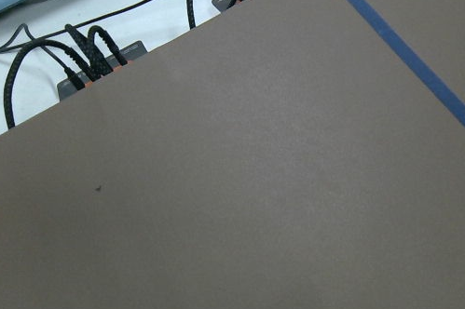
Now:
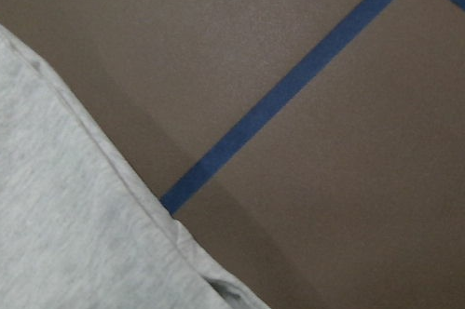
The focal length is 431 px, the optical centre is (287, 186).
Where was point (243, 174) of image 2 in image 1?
out of view
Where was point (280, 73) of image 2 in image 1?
out of view
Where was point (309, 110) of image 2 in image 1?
out of view
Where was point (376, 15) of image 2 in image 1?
out of view
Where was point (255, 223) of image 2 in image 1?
out of view
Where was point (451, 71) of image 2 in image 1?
out of view
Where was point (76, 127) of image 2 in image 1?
out of view
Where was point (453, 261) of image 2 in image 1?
out of view
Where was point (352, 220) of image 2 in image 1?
out of view
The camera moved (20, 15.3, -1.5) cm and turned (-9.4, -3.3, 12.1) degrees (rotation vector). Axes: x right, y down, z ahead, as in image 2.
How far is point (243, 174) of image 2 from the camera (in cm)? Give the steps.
In image 1: out of view, so can't triangulate
Depth ≈ 18.7 cm
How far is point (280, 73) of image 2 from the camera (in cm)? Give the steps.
In image 1: out of view, so can't triangulate
Depth ≈ 19.4 cm
